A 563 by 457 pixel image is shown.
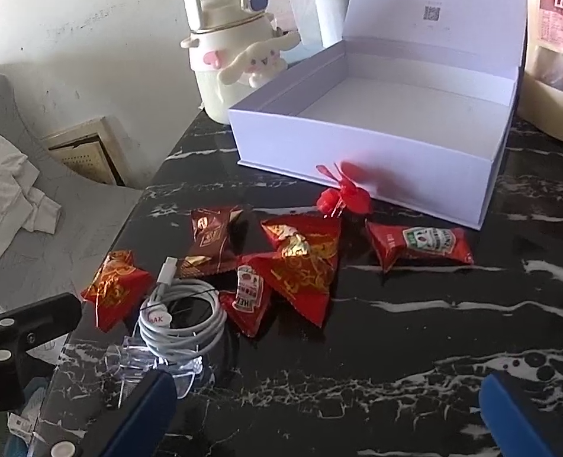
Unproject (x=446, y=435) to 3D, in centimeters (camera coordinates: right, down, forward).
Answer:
(7.8, 9.9, 14.1)

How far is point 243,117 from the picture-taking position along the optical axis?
29.4 cm

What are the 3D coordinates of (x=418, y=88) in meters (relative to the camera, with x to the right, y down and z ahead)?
(0.157, -0.171, 0.391)

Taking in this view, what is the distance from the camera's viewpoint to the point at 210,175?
33.9 centimetres

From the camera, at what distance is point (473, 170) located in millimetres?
202

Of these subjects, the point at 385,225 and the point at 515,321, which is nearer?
the point at 515,321

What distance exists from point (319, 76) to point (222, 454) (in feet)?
1.249

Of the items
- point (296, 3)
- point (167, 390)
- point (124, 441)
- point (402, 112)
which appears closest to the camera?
point (124, 441)

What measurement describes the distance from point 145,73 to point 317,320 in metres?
0.750

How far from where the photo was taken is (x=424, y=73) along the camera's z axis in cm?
37.9

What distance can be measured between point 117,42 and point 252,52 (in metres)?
0.560

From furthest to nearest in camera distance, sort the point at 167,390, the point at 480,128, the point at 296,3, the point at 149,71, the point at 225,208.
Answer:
the point at 149,71 → the point at 296,3 → the point at 480,128 → the point at 225,208 → the point at 167,390

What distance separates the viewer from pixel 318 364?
7.29 inches

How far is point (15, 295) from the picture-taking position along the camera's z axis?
24.18 inches

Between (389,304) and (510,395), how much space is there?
0.406ft

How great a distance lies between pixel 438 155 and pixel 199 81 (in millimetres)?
270

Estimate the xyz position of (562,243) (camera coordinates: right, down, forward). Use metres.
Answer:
(0.198, 0.006, 0.202)

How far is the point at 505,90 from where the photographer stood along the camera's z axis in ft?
1.076

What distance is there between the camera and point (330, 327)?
20.0 cm

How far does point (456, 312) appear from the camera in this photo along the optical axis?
188 millimetres

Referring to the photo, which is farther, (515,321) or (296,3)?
(296,3)

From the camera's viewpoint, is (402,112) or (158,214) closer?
(158,214)

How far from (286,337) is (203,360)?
0.051 meters
